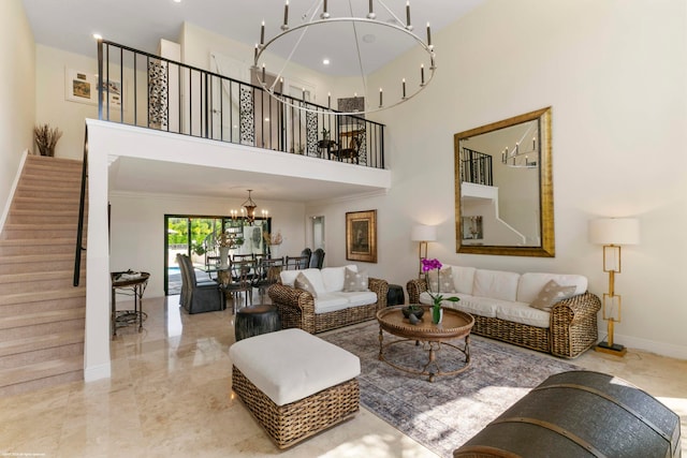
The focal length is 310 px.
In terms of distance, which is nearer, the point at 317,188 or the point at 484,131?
the point at 484,131

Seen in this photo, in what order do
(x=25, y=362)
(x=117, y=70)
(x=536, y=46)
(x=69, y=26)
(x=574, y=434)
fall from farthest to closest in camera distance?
(x=117, y=70) → (x=69, y=26) → (x=536, y=46) → (x=25, y=362) → (x=574, y=434)

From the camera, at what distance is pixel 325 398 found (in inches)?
86.6

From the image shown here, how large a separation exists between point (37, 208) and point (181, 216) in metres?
2.94

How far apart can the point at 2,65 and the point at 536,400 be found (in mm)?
6870

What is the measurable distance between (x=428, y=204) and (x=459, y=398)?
3.91 metres

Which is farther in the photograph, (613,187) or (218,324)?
(218,324)

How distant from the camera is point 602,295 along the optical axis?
12.8ft

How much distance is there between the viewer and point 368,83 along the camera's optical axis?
7551 mm

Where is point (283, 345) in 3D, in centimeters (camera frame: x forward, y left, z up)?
(251, 49, -96)

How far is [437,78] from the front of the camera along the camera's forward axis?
5852mm

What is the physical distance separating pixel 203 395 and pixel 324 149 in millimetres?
5328

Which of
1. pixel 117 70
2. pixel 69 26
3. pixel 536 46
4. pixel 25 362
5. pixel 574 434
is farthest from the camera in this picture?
pixel 117 70

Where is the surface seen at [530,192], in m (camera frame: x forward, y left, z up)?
(4.58, -2.79, 0.54)

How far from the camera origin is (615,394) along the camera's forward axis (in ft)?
4.18

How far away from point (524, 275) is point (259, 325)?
3624mm

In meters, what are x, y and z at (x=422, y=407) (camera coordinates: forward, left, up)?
(2.50, -0.64, -1.45)

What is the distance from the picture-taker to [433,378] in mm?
2938

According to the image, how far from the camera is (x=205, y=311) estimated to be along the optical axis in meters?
5.68

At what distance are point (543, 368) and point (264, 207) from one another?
7.44 meters

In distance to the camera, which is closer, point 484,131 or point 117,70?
point 484,131

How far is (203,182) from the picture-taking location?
5.71m

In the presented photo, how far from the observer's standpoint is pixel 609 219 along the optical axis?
3.50 m
